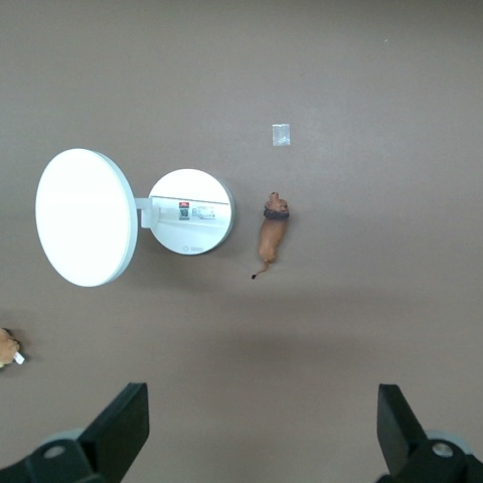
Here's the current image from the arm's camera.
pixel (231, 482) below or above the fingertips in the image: below
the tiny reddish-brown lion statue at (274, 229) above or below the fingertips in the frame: above
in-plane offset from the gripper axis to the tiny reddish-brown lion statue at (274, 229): left: 0.9 centimeters and up: 5.3 centimeters
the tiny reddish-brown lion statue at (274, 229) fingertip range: 35.2 centimeters
